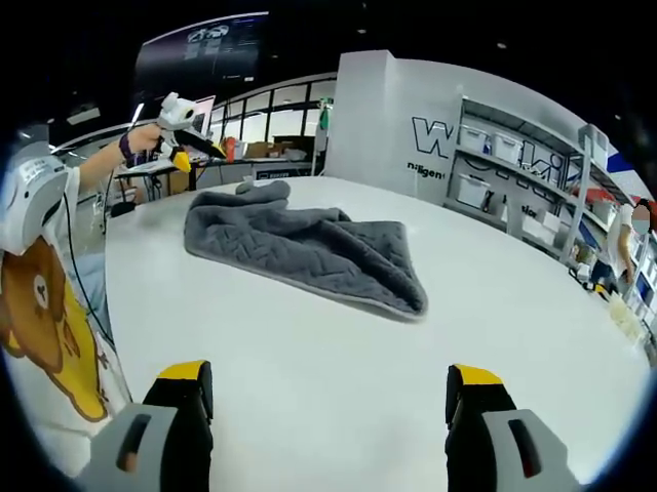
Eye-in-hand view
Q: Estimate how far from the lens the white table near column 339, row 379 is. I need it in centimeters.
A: Around 15.1 centimeters.
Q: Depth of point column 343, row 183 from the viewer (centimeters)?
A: Roughly 110.4 centimeters.
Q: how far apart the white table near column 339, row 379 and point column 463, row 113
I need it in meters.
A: 3.067 meters
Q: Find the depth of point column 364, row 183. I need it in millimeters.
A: 2893 millimeters from the camera.
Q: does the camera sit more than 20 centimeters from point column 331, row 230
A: yep
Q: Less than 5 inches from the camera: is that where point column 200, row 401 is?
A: yep
